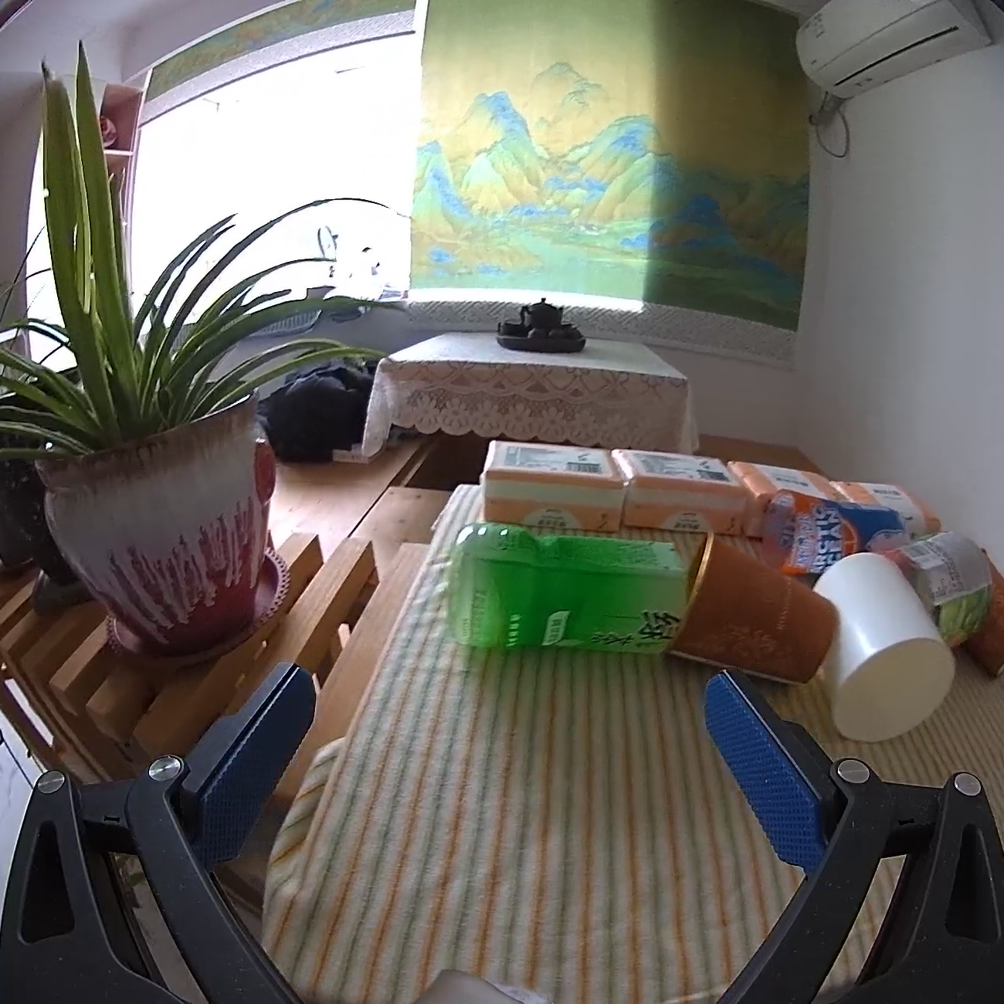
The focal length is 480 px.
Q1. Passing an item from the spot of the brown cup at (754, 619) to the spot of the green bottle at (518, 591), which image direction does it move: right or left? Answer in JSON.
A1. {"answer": "left"}

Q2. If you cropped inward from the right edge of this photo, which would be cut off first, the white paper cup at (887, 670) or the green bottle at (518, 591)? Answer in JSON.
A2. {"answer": "the white paper cup"}

